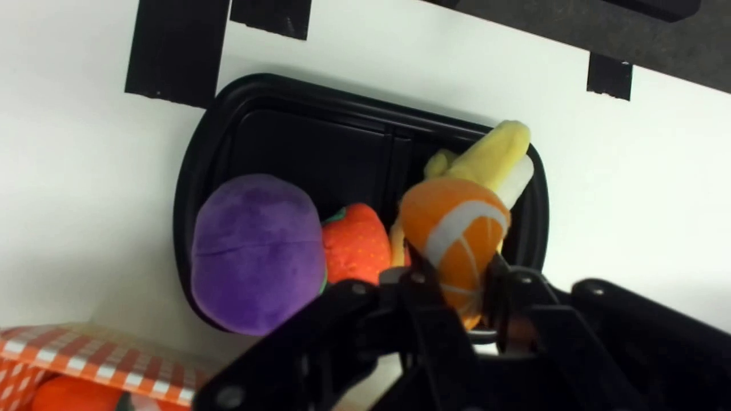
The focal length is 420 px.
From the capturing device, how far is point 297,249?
0.21m

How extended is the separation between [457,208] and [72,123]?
22.7 centimetres

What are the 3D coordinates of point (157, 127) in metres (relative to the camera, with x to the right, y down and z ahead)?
(-0.128, -0.049, 0.257)

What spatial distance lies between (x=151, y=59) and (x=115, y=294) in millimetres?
144

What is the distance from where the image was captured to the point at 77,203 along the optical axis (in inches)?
9.63

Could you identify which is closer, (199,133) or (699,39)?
(199,133)

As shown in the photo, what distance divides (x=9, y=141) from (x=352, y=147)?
19.7 centimetres

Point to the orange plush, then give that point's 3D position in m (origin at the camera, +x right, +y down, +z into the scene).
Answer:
[453,229], at (0.031, 0.008, 0.151)

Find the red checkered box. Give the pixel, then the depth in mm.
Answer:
(109,359), 173 mm

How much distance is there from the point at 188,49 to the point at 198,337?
18.1 cm

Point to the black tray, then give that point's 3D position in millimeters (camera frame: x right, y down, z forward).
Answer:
(308, 146), at (-40, -41, 282)

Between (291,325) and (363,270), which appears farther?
(363,270)

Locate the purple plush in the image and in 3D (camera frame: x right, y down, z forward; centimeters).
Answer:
(257, 254), at (-5.2, 2.2, 19.8)

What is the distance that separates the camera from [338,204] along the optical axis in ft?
0.95

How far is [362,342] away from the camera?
11.9 centimetres

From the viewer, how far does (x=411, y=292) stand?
11.9cm

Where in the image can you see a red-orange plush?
(75, 395)

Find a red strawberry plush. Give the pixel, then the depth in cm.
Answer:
(358, 243), 24.6 cm

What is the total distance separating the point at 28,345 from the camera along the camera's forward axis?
0.515 feet

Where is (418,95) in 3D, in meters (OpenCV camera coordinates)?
(0.038, -0.083, 0.311)

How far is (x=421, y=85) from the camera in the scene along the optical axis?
1.021 ft

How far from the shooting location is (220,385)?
85mm

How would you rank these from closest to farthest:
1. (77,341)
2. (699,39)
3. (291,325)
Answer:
(291,325)
(77,341)
(699,39)
